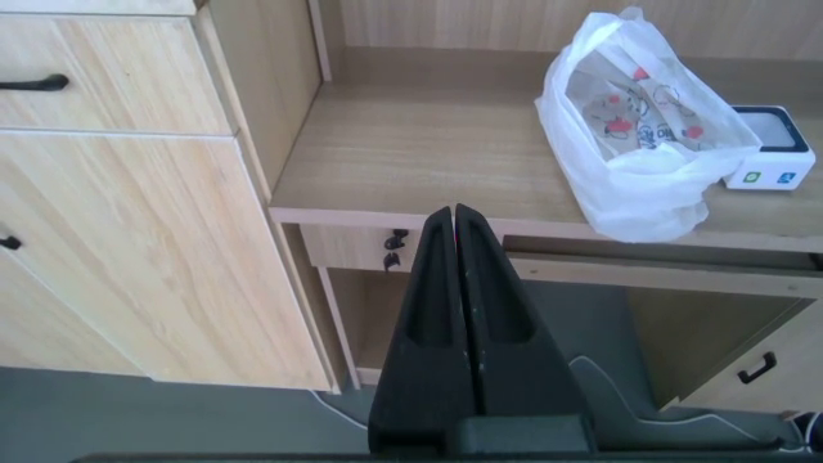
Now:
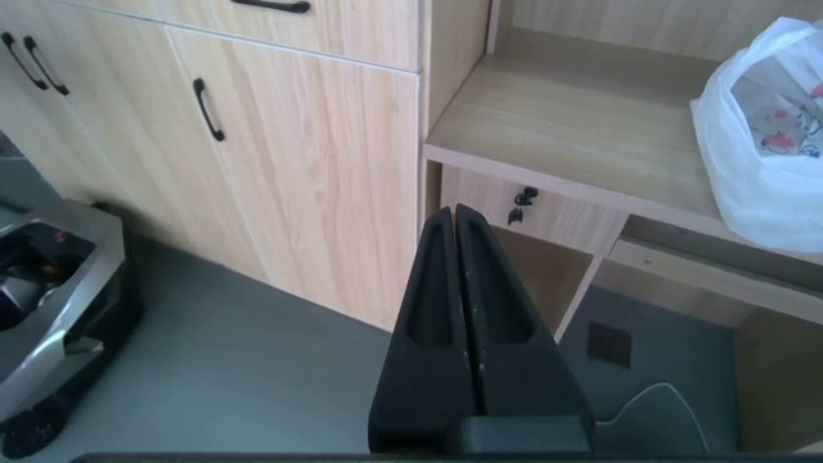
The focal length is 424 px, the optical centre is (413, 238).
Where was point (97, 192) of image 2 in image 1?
out of view
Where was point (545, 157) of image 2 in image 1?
[405, 193]
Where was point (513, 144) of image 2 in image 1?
[369, 185]
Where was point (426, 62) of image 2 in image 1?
[240, 119]
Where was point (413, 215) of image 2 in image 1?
[284, 279]
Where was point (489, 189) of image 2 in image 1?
[356, 239]
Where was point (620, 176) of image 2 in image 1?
[484, 197]
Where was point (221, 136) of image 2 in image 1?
[16, 243]
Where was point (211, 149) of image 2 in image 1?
[11, 260]
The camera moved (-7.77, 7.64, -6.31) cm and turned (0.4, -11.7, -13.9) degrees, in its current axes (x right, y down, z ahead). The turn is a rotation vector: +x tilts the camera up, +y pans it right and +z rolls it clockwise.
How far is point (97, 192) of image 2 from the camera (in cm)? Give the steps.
Same point in image 1: out of view, so can't triangulate
Depth by eye ≈ 114.6 cm
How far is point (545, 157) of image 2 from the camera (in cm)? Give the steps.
Same point in image 1: (405, 193)
Lens distortion: small
Corrected for the turn = (405, 193) rotated by (-0.4, 11.7, 13.9) degrees = (503, 205)
Parallax in y = 205 - 157 = 48 px
Pixels from centre = 205 - 238 = -33 px
Depth = (focal length * move down - pixels from centre * move ahead) / parallax = (424 * 7.64 - (-33) * (-6.31)) / 48 = (3239.36 - 208.23) / 48 = 3031.13 / 48 = 63.1 cm
